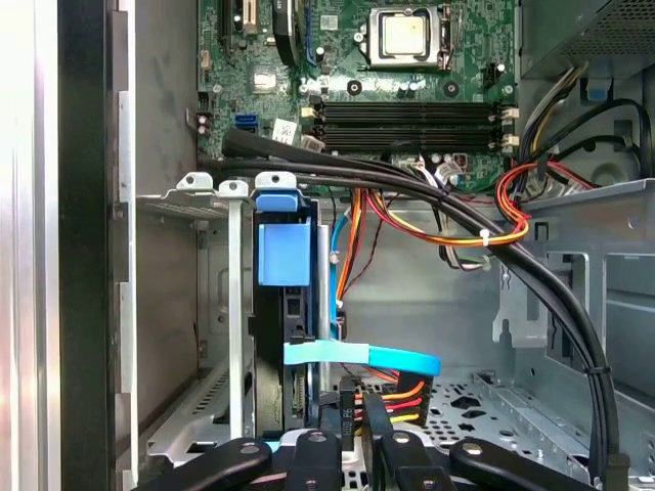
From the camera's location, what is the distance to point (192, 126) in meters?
0.298

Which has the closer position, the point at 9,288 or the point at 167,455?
the point at 167,455

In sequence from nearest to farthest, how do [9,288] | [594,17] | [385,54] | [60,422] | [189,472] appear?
1. [189,472]
2. [60,422]
3. [594,17]
4. [385,54]
5. [9,288]

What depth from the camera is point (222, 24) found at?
301mm

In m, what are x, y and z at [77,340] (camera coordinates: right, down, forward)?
(-0.095, 0.034, 0.153)

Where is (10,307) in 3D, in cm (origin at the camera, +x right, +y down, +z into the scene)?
(-25.9, 4.7, 32.7)

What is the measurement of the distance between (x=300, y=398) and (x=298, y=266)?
59mm

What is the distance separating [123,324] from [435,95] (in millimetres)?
266

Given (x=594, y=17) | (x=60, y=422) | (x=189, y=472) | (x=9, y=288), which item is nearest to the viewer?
(x=189, y=472)

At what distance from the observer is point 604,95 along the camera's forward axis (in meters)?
0.320

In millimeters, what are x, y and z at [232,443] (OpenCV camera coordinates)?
(-26, 52, 108)

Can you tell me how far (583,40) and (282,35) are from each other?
0.196 meters

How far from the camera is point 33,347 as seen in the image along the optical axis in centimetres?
32.8

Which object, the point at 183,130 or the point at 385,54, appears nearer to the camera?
the point at 183,130

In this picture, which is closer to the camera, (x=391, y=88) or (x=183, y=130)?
(x=183, y=130)

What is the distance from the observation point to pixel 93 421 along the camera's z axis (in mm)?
154

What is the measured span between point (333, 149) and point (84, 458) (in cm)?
23.8

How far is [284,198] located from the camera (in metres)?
0.166

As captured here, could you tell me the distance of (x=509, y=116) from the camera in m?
0.292

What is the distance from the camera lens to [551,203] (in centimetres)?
25.3

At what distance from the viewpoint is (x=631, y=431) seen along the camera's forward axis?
192 millimetres

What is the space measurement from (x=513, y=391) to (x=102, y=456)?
10.70 inches

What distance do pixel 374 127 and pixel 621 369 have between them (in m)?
0.236
